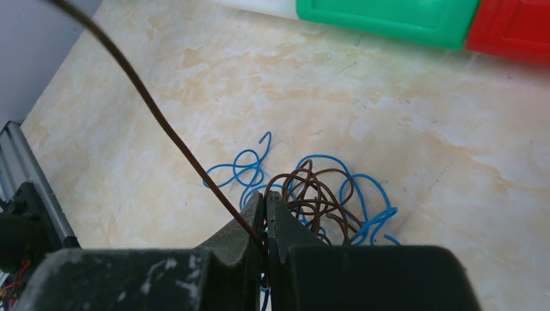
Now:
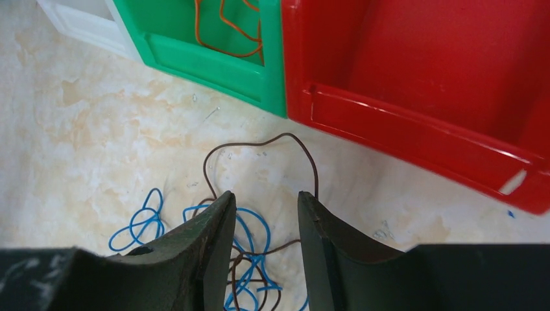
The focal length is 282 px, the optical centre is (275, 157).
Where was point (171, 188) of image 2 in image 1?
[289, 136]
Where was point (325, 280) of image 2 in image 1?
on the gripper
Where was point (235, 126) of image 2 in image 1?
[374, 77]
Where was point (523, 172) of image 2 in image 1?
out of view
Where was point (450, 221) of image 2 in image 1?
out of view
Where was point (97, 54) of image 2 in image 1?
[227, 25]
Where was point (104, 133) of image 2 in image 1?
[220, 89]
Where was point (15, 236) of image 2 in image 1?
[99, 186]
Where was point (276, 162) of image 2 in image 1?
[422, 108]
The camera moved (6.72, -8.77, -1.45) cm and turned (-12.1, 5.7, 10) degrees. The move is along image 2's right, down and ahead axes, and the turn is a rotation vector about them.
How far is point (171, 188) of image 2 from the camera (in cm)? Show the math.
Match in image 1: (289, 136)
Lens distortion: small
Without the rotation = (289, 136) rotated by (12.1, -5.7, -10) degrees = (252, 75)
Disparity in y = 75 - 188 = -113 px
Pixels from centre = 75 - 157 = -82 px
Depth = (focal length × move down - pixels from centre × move ahead) / disparity = (282 × (-8.77) - (-82) × (-1.45)) / (-113) = (-2473.14 - 118.9) / (-113) = -2592.04 / (-113) = 22.9 cm
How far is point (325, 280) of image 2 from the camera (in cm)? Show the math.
Match in image 1: it moves with the camera, so can't triangulate
Depth ≈ 7.4 cm
